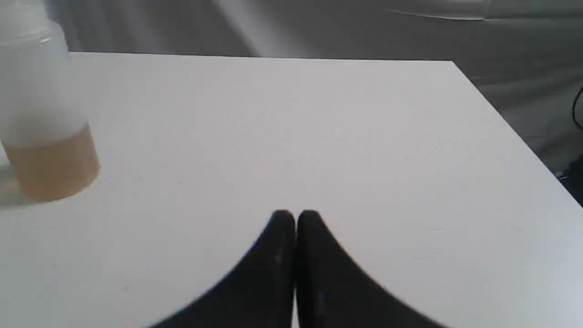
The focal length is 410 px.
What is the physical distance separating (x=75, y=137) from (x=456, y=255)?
350mm

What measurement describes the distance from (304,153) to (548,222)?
25.4cm

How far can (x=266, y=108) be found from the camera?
541 millimetres

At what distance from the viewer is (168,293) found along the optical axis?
0.979ft

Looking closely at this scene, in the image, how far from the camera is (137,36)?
0.901 meters

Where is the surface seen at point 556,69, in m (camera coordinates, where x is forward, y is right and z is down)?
(0.972, 0.628, -0.202)

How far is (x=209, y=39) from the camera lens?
36.11 inches

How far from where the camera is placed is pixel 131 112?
50.2cm

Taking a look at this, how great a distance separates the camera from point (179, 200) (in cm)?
38.1

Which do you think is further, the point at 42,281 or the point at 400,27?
the point at 400,27

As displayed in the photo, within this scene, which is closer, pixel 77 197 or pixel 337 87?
pixel 77 197

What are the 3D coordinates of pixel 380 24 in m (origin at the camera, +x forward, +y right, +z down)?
(0.906, 0.196, -0.287)

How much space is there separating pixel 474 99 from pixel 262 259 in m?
0.617

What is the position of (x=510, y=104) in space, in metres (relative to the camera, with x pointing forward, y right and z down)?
(1.016, 0.542, -0.124)

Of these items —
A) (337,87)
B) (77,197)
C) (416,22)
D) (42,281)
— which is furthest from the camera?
(416,22)

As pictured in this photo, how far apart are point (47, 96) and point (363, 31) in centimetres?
71.8

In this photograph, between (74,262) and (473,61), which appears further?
(473,61)

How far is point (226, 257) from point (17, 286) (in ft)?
0.486

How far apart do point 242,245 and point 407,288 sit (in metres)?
0.137

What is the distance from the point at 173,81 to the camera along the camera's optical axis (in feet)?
1.908

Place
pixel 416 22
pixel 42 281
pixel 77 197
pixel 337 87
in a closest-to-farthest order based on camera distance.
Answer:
pixel 42 281 → pixel 77 197 → pixel 337 87 → pixel 416 22

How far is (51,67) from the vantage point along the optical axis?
32.7cm

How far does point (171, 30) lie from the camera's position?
90.5 centimetres
